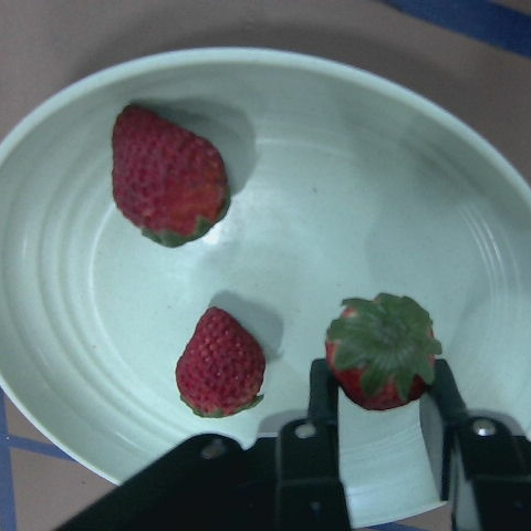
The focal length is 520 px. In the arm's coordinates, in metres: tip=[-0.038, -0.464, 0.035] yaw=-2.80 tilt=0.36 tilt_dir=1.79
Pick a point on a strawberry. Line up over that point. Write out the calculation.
Strawberry: pixel (382, 363)
Going straight down, the gripper lands at: (381, 319)
Gap right in the picture ≈ 0.000 m
Gap up in the picture ≈ 0.028 m (as if seen from straight overhead; perspective puts the point's pixel below the landing spot)
Picture right, in the arm's axes = (cos(yaw), sin(yaw)) = (cos(-2.80), sin(-2.80)) = (-0.942, -0.335)
Picture up, in the arm's axes = (-sin(yaw), cos(yaw)) = (0.335, -0.942)
Move = gap right · picture right + gap up · picture up = 0.000 · (-0.942, -0.335) + 0.028 · (0.335, -0.942) = (0.009, -0.026) m
Goal = tip + move = (-0.038, -0.464) + (0.009, -0.026) = (-0.029, -0.490) m
Distance to move = √(0.009² + (-0.026)²) = 0.028 m
Lined up before the move (within 0.02 m)? 0.028 ≥ 0.02, so no
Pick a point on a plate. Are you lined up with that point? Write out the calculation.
Plate: pixel (446, 220)
Going straight down, the gripper lands at: (381, 319)
Gap right in the picture ≈ 0.019 m
Gap up in the picture ≈ 0.044 m
Picture right, in the arm's axes = (cos(yaw), sin(yaw)) = (cos(-2.80), sin(-2.80)) = (-0.942, -0.335)
Picture up, in the arm's axes = (-sin(yaw), cos(yaw)) = (0.335, -0.942)
Move = gap right · picture right + gap up · picture up = 0.019 · (-0.942, -0.335) + 0.044 · (0.335, -0.942) = (-0.003, -0.048) m
Goal = tip + move = (-0.038, -0.464) + (-0.003, -0.048) = (-0.041, -0.512) m
Distance to move = √((-0.003)² + (-0.048)²) = 0.048 m
Lined up (within 0.02 m)? 0.048 ≥ 0.02, so no
